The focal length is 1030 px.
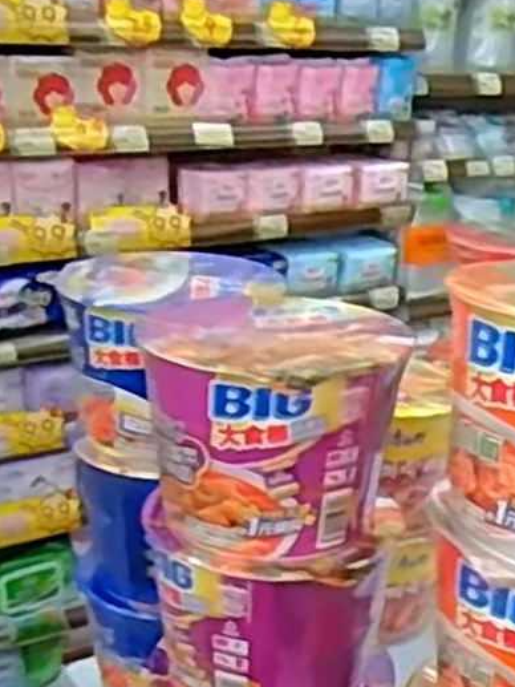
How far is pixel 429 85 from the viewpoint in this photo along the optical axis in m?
1.99

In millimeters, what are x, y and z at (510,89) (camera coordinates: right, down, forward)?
(522, -519, 2165)

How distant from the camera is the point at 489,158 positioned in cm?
209.4

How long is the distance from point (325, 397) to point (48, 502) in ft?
4.42

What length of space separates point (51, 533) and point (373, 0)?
1.08m

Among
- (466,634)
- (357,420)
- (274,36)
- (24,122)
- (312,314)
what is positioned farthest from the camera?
(274,36)

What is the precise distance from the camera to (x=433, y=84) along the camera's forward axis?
2000 millimetres

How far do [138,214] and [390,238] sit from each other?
54.2 cm

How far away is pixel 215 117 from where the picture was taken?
1.72 metres

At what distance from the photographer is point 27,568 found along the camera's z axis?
5.853 feet

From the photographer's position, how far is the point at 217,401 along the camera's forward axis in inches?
19.32

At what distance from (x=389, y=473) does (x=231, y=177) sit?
1.14 meters

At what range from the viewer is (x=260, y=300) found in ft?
1.99

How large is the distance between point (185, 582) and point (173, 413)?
9.3 cm

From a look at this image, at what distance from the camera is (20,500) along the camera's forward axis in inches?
67.60

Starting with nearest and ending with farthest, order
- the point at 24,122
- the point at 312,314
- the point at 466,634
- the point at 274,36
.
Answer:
the point at 466,634 < the point at 312,314 < the point at 24,122 < the point at 274,36

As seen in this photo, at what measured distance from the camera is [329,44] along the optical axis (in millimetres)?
1801

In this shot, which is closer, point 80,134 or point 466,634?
point 466,634

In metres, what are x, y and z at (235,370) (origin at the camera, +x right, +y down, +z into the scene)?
(-0.010, 0.013, 0.482)

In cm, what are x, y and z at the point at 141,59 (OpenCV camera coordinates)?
(-17.7, -43.0, 161.0)

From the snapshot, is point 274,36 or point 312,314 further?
point 274,36

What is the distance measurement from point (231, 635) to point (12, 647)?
141.2cm
